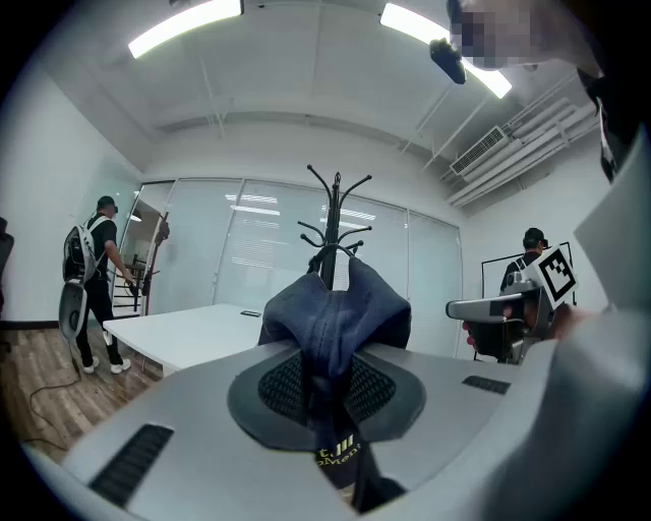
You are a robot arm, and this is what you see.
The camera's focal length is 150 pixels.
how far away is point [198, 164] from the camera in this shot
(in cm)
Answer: 165.4 centimeters.
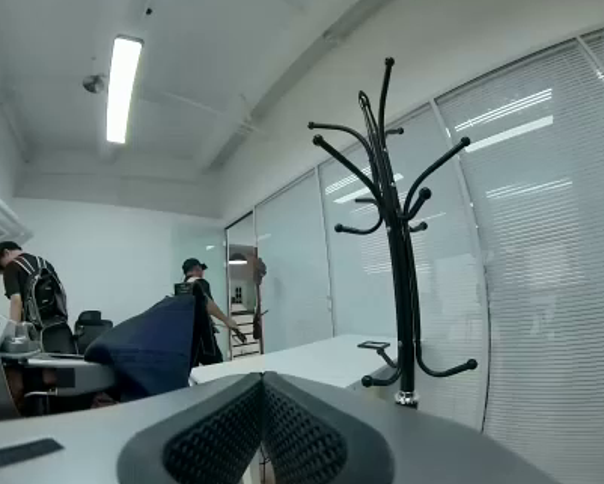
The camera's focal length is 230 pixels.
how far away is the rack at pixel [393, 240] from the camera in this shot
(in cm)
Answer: 47.5 centimeters.
